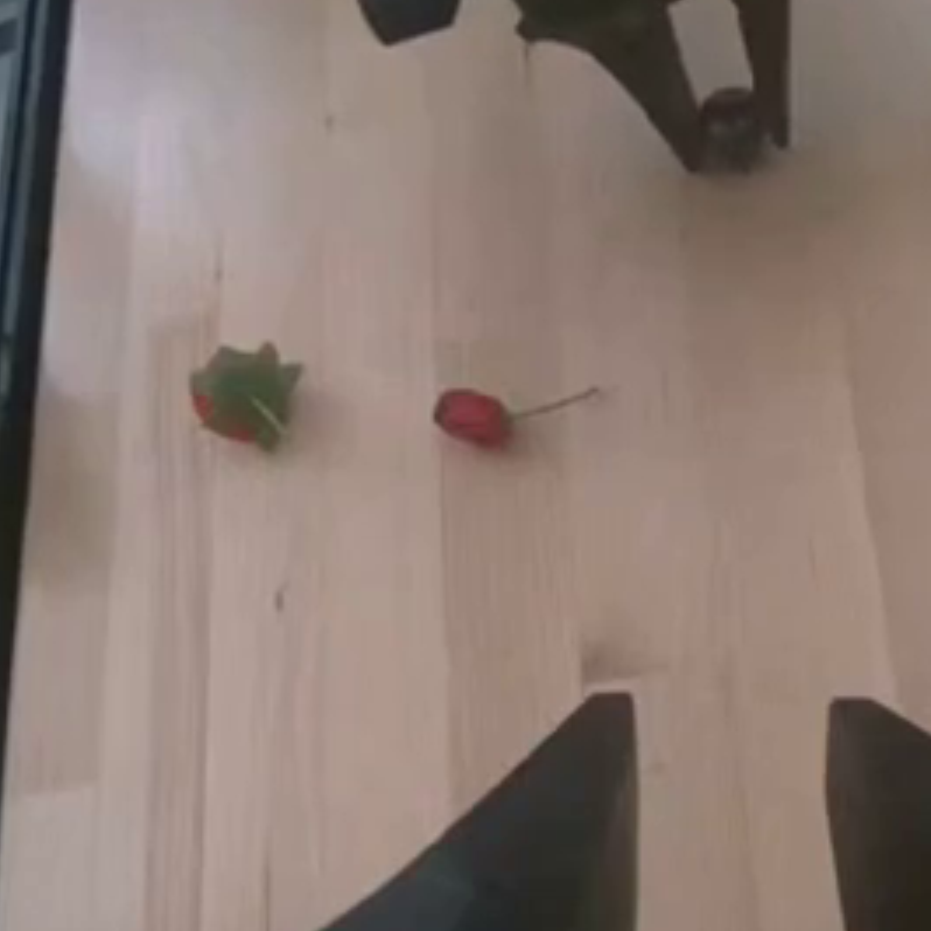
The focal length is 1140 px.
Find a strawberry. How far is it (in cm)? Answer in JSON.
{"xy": [246, 393], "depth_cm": 39.6}
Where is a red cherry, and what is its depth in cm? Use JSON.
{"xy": [474, 411], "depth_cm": 36.9}
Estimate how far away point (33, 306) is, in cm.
48.3
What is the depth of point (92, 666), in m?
0.418
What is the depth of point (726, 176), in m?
0.384
